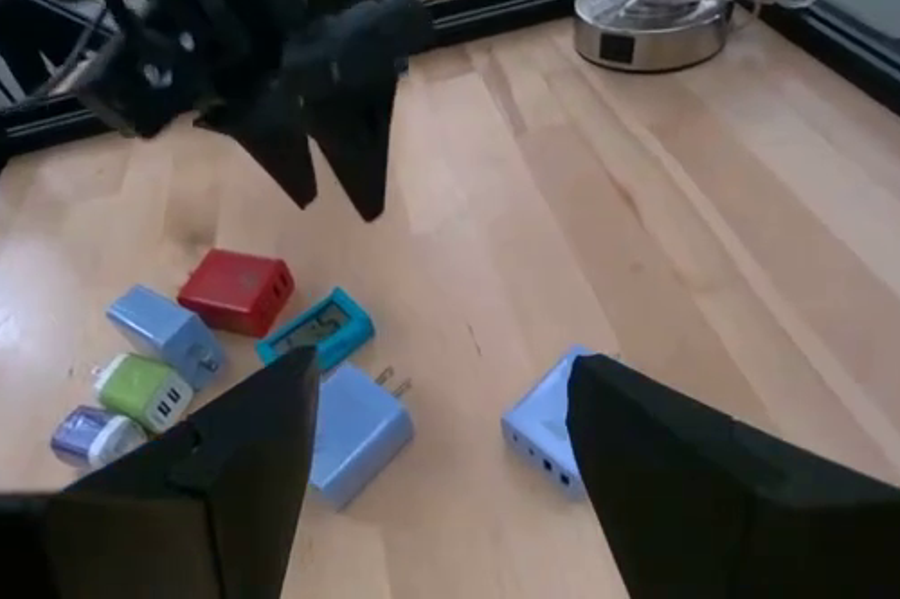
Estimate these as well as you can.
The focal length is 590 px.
Question: If this photo were flipped left to right, which half would the blue block at pixel (168, 335) appear in, right or left?
[a] left [b] right
Answer: [b]

Question: To set a cup at the far right of the pair in the image, next to which object should it go, the red block at pixel (236, 292) or the blue charger at pixel (535, 434)?
[a] the blue charger [b] the red block
Answer: [a]

Question: If the items were listed from top to bottom as they appear in the image, would the blue block at pixel (168, 335) come before the blue charger at pixel (535, 434)?
[a] yes [b] no
Answer: [a]

Question: Tallying items from right to left across the image, does the red block at pixel (236, 292) get tallied before the blue charger at pixel (535, 434)?
[a] no [b] yes
Answer: [a]

Question: If the screen darkens row by row starting at the bottom, which of the blue block at pixel (168, 335) or the blue charger at pixel (535, 434) goes dark first?
[a] the blue block [b] the blue charger
Answer: [b]

Question: Which of the image's two halves, left or right, should you print if you want the blue block at pixel (168, 335) out of the print?
[a] right [b] left
Answer: [a]

